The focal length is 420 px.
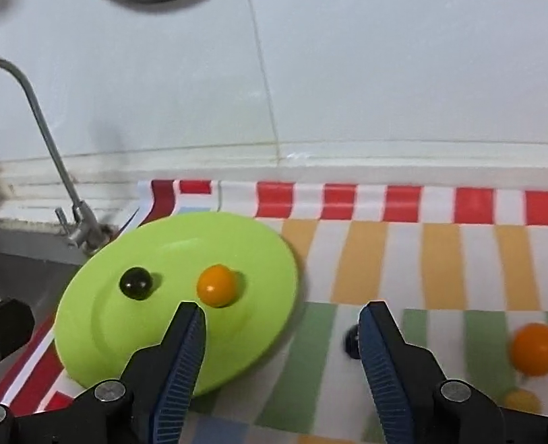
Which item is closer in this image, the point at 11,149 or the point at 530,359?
the point at 530,359

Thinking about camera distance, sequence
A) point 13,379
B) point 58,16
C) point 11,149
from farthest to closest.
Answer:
point 11,149 > point 58,16 > point 13,379

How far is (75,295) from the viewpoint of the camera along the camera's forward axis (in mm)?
360

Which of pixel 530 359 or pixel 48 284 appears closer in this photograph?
pixel 530 359

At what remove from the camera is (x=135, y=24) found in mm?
386

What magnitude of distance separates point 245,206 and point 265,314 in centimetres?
16.8

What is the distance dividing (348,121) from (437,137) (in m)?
0.091

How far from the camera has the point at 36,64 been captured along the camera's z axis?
44.7 cm

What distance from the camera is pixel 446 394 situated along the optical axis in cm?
7.5

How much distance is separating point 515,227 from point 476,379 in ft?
0.579

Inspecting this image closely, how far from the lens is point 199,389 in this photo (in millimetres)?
263

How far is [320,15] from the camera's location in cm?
34.0

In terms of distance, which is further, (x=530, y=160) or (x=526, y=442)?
(x=530, y=160)

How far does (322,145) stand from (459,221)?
160mm

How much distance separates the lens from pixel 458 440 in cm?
6.3

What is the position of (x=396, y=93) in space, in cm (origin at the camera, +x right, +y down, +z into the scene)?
(11.6, -12.2, 36.9)

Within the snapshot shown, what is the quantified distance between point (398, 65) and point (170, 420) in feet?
1.165

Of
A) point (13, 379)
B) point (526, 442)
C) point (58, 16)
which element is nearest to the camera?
point (526, 442)

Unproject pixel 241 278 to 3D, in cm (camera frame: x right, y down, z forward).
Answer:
(-2.8, 5.0, 36.3)

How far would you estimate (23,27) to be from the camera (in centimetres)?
41.6

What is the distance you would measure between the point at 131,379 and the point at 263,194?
370mm

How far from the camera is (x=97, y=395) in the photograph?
76 millimetres

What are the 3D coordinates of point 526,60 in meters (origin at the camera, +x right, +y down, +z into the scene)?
(0.232, -0.146, 0.309)
